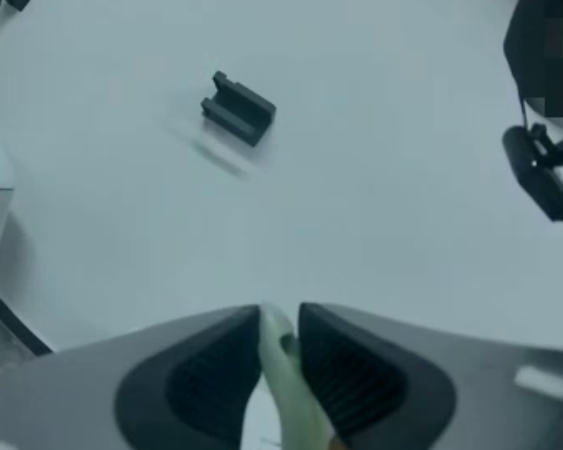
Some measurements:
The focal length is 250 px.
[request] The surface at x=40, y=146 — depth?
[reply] 55.6 centimeters
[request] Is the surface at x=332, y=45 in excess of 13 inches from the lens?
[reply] yes
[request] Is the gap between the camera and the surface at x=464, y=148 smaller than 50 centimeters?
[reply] no
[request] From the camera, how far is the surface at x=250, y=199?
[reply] 63.8 centimeters
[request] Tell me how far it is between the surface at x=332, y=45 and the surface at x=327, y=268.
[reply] 64.2 centimeters
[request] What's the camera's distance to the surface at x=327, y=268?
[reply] 67.7 centimeters
